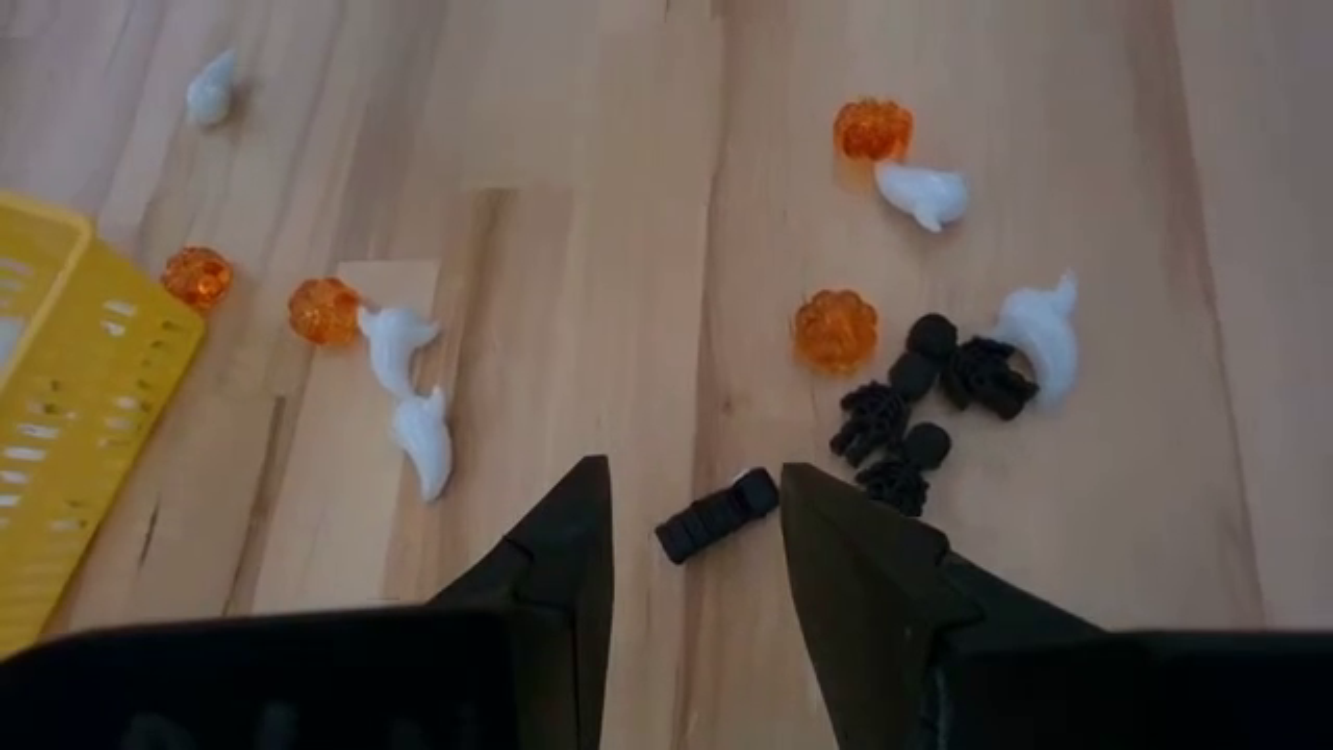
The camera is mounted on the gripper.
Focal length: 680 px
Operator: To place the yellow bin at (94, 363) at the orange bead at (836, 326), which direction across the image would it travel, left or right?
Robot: Right
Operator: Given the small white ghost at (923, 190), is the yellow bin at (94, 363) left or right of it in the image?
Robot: Left
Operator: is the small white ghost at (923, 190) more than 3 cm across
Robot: No
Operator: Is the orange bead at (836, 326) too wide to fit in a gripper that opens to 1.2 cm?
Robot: Yes
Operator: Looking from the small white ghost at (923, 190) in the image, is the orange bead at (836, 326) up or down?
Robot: Down
